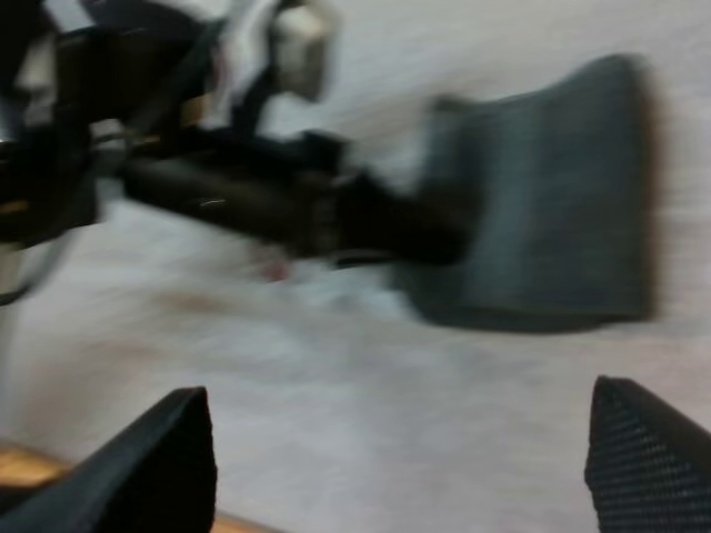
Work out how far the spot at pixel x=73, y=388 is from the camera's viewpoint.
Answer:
About 61.4 cm from the camera.
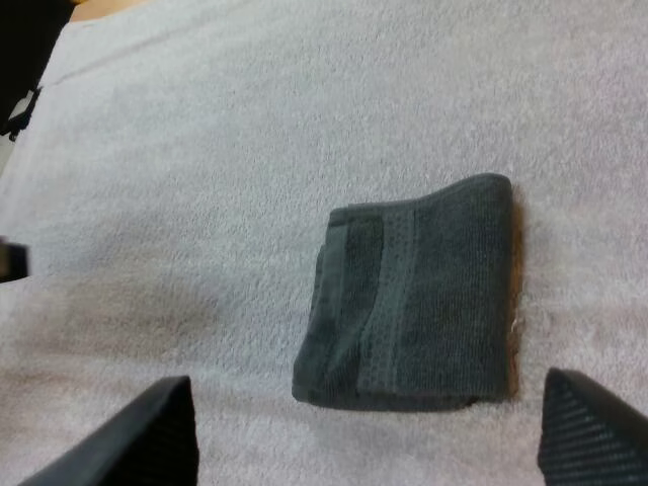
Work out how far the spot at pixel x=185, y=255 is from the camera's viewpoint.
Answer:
About 56.0 cm from the camera.
